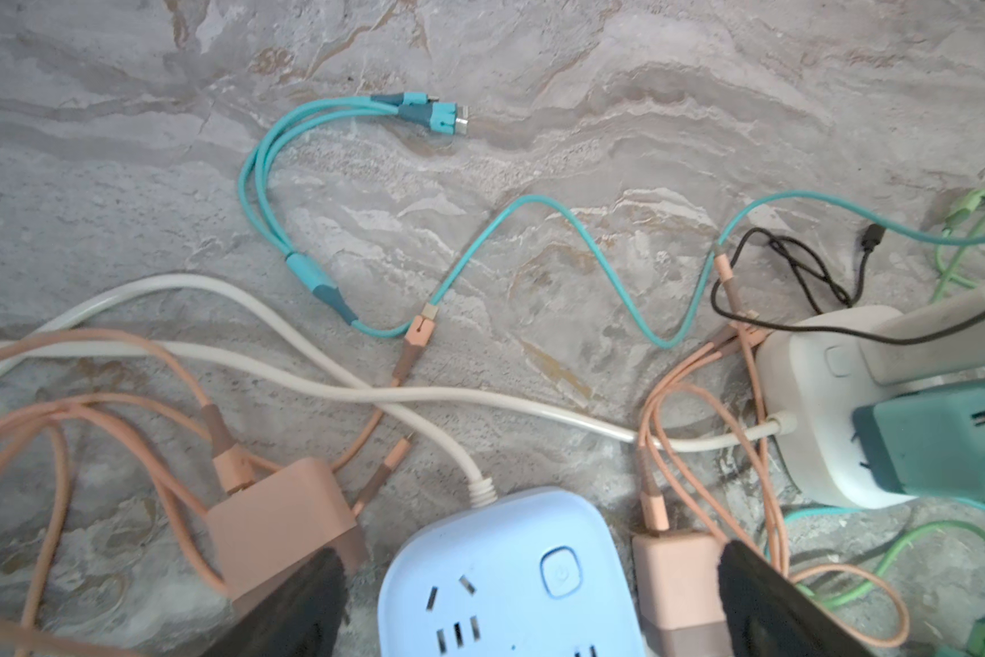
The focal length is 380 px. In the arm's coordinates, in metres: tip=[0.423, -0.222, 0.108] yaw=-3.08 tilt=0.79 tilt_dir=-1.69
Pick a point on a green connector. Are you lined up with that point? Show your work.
Green connector: at (982, 645)
Going straight down, the gripper lands at: (500, 530)
Offset right in the image ≈ 0.248 m
Offset up in the image ≈ -0.059 m
Image right, in the arm's axes = (cos(yaw), sin(yaw)) = (cos(-3.08), sin(-3.08)) = (-0.998, -0.062)
Image up, in the arm's axes = (-sin(yaw), cos(yaw)) = (0.062, -0.998)
Move = offset right × image right + offset up × image up = 0.248 × (-0.998, -0.062) + (-0.059) × (0.062, -0.998) = (-0.251, 0.044) m
Goal = tip + move = (0.423, -0.222) + (-0.251, 0.044) = (0.172, -0.178) m
Distance to move = √((-0.251)² + 0.044²) = 0.255 m
Lined up (within 0.02 m)? 0.255 ≥ 0.02, so no
